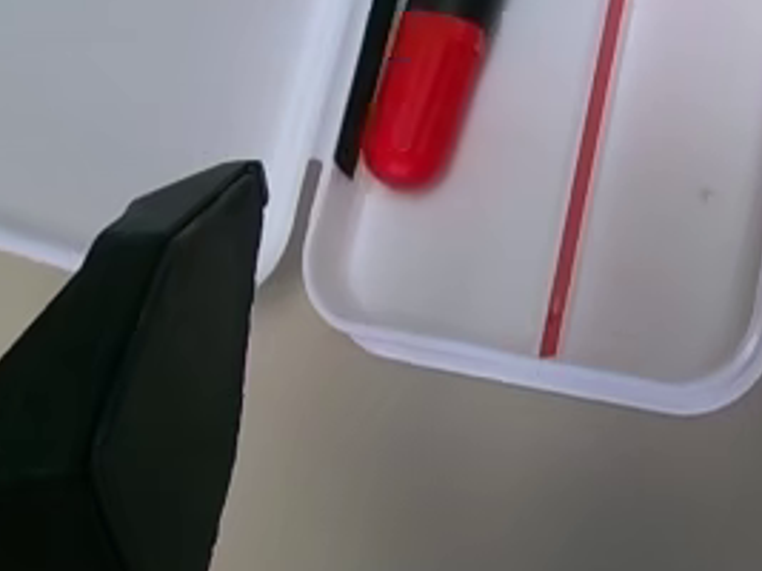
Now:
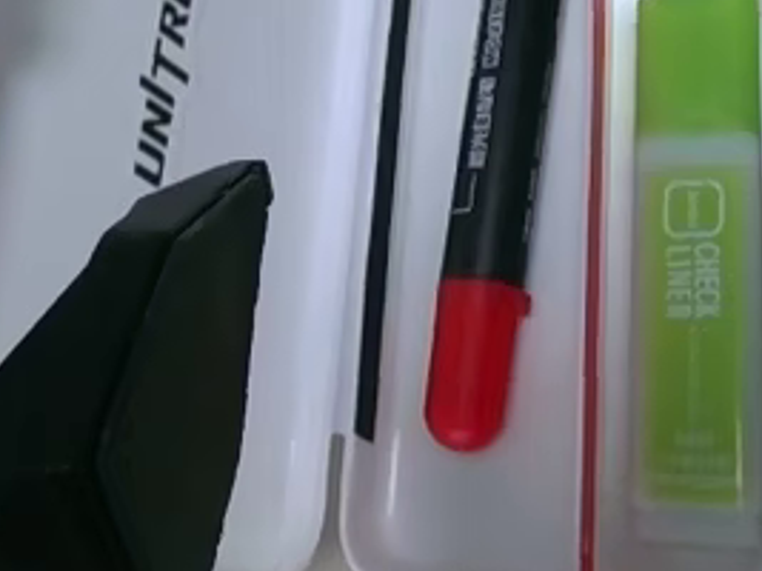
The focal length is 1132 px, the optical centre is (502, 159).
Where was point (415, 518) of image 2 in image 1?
[382, 260]
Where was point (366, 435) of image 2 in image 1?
[346, 165]
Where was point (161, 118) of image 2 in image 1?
out of view
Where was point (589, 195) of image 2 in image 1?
out of view
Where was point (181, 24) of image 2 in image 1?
out of view
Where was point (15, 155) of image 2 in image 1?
out of view
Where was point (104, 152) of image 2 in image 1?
out of view
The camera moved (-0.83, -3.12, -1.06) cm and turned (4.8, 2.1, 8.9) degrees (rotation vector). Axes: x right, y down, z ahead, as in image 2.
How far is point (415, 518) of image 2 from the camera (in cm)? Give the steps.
Same point in image 1: (382, 260)
Lens distortion: small
With the camera's turn undone = (382, 260) rotated by (-4.8, -2.1, -8.9) degrees = (363, 378)
Disparity in y = 378 - 518 = -140 px
Pixels from centre = 378 - 159 = 219 px
Depth = (focal length * move down - pixels from centre * move ahead) / disparity = (1132 * (-3.12) - 219 * (-1.06)) / (-140) = (-3531.84 - (-232.14)) / (-140) = -3299.7 / (-140) = 23.6 cm
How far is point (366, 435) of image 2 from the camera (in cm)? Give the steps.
Same point in image 1: (346, 165)
Lens distortion: small
With the camera's turn undone = (346, 165) rotated by (-4.8, -2.1, -8.9) degrees = (313, 288)
Disparity in y = 288 - 435 = -147 px
Pixels from centre = 288 - 159 = 129 px
Depth = (focal length * move down - pixels from centre * move ahead) / disparity = (1132 * (-3.12) - 129 * (-1.06)) / (-147) = (-3531.84 - (-136.74)) / (-147) = -3395.1 / (-147) = 23.1 cm
